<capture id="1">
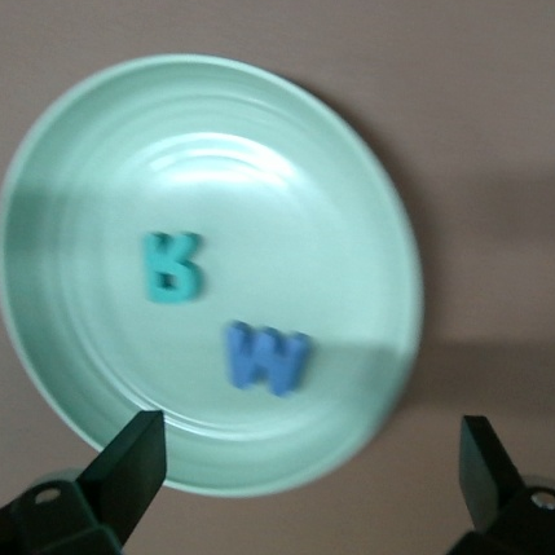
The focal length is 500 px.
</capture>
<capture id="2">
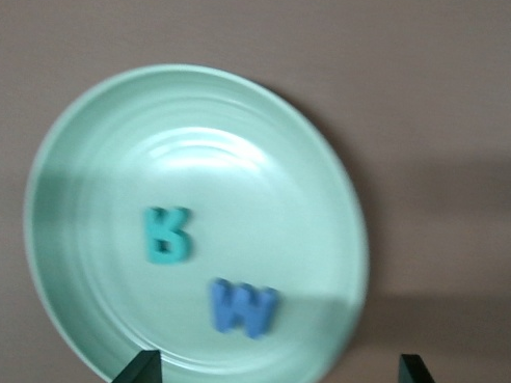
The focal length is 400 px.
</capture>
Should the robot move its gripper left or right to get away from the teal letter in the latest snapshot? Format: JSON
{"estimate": "right"}

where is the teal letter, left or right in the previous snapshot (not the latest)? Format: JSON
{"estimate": "left"}

